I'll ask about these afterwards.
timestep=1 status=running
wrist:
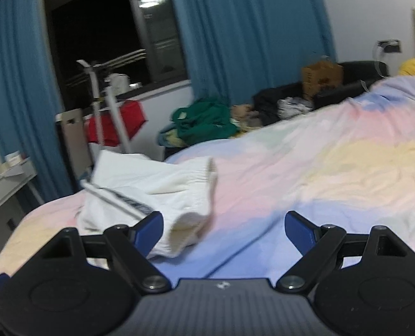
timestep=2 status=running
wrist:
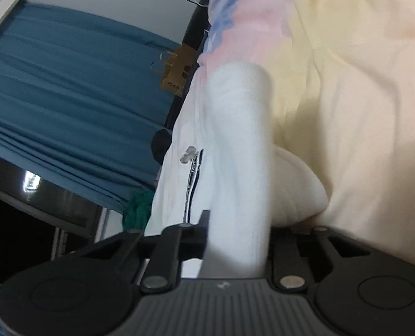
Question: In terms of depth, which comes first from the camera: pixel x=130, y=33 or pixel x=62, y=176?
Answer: Pixel x=62, y=176

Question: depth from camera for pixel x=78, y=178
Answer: Approx. 4.8 ft

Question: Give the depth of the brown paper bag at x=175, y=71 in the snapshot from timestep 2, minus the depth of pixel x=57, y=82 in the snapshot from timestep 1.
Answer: -1.0 ft

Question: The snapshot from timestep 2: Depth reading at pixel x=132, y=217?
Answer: Approx. 4.3 ft

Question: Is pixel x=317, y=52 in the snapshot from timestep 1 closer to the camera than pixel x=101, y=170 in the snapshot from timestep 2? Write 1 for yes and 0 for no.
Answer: 0

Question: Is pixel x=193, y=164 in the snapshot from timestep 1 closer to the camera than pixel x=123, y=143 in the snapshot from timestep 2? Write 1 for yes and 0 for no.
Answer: 1

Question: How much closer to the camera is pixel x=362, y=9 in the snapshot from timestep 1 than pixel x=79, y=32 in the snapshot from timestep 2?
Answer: 1.1 ft

